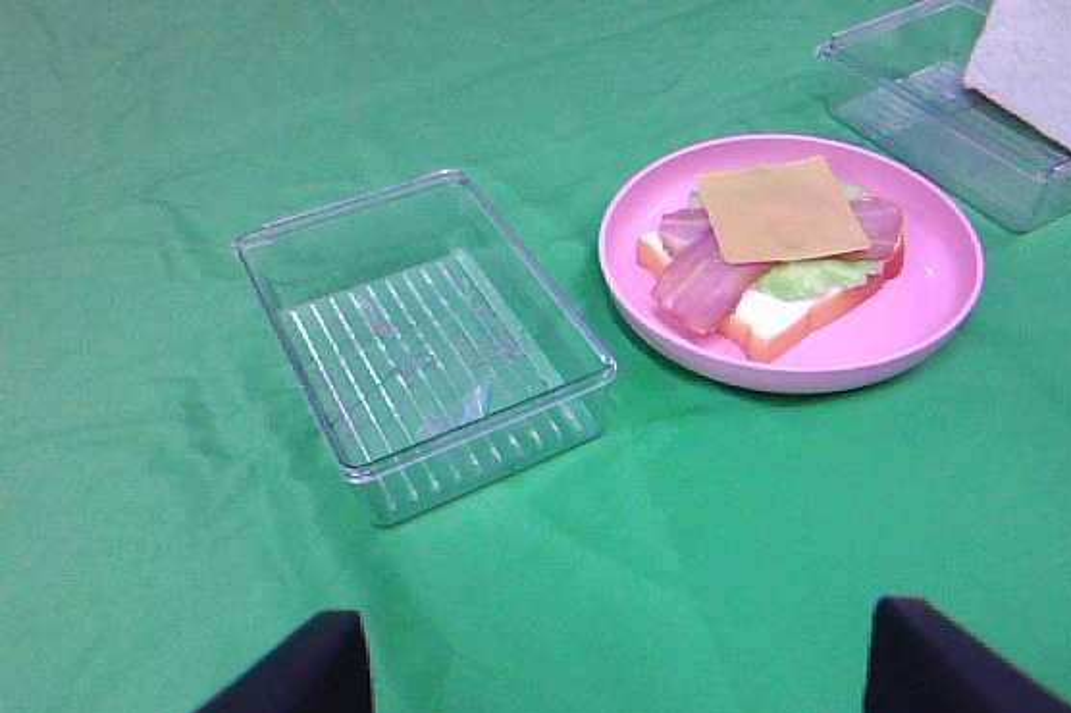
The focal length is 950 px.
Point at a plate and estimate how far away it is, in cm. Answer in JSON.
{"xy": [917, 309], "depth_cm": 52.8}
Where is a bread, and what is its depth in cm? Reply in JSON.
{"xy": [1050, 58], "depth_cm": 62.4}
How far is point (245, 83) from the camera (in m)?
0.71
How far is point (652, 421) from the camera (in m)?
0.48
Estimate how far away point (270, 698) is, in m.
0.09
